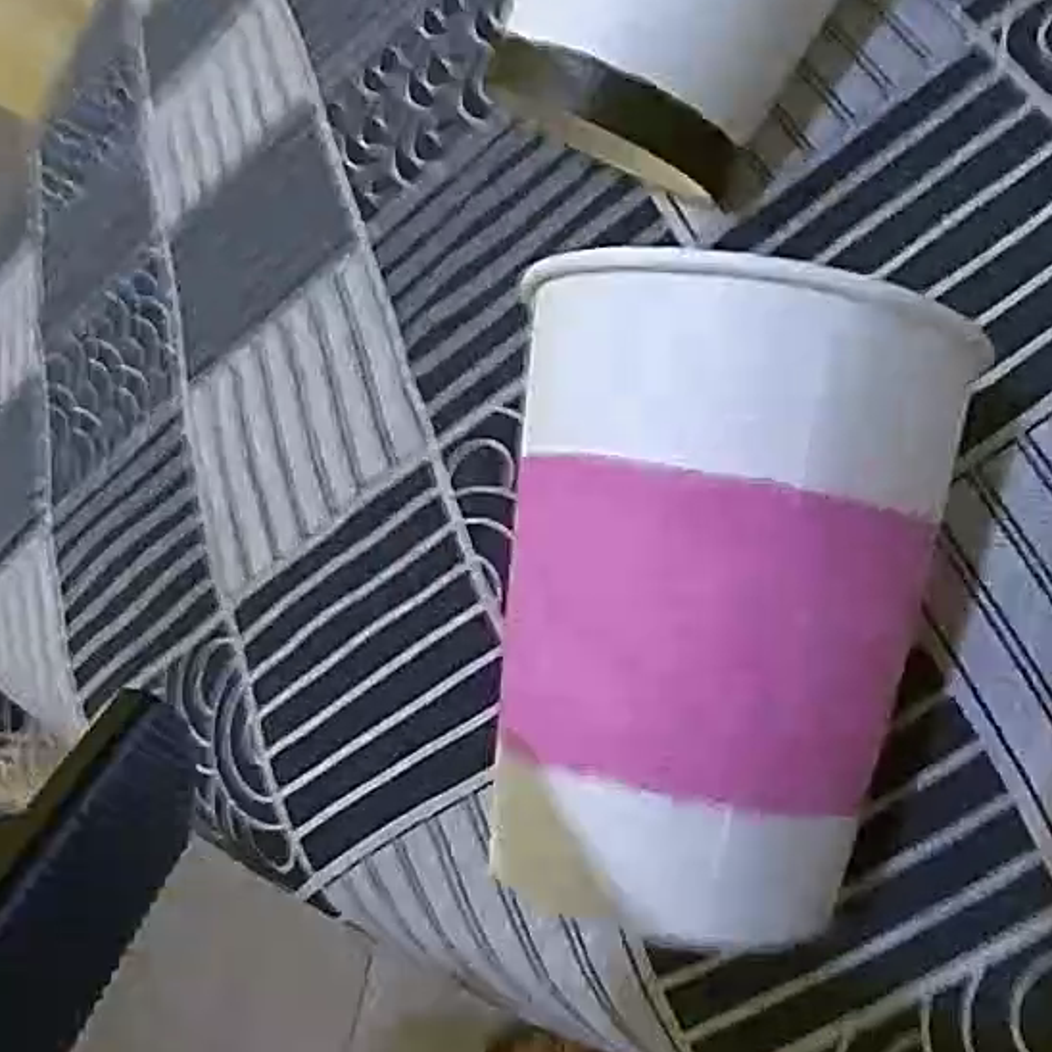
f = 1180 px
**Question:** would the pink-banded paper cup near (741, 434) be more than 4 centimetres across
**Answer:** yep

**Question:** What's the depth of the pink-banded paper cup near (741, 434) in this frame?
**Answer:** 0.151 metres

